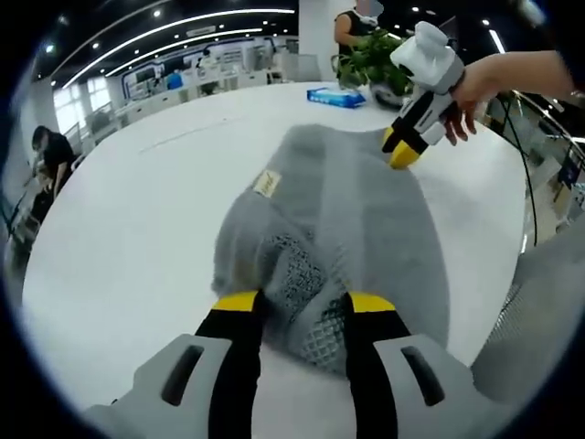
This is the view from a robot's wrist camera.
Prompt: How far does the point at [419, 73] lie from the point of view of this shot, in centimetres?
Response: 14

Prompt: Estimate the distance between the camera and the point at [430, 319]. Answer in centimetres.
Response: 10

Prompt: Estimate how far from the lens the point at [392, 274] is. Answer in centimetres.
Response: 13

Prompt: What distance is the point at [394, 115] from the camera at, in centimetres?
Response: 48

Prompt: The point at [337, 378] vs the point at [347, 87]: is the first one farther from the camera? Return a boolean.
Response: false

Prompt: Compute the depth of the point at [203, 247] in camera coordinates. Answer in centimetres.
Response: 15

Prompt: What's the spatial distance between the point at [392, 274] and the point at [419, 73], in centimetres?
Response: 20

